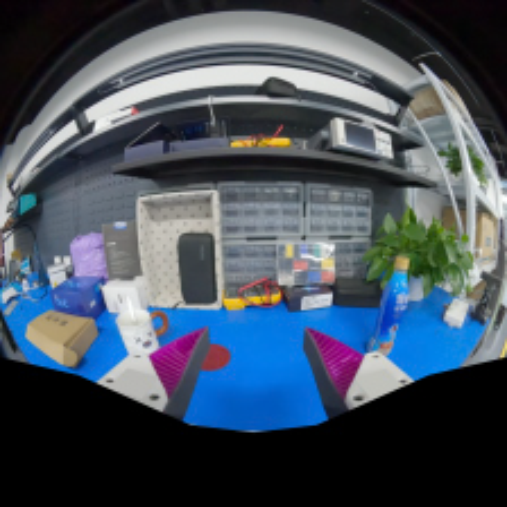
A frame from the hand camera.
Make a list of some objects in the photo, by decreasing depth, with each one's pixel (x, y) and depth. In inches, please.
1. clear plastic organizer box: [243, 261]; 26.1 in
2. clear plastic organizer box: [329, 209]; 25.0 in
3. clear plastic organizer box: [247, 209]; 24.6 in
4. clear plastic organizer box: [297, 263]; 24.2 in
5. black rectangular case: [195, 250]; 21.5 in
6. blue box: [207, 143]; 20.7 in
7. blue box: [157, 148]; 18.9 in
8. red round coaster: [218, 356]; 14.7 in
9. white mug: [136, 331]; 12.3 in
10. blue bottle: [394, 295]; 11.3 in

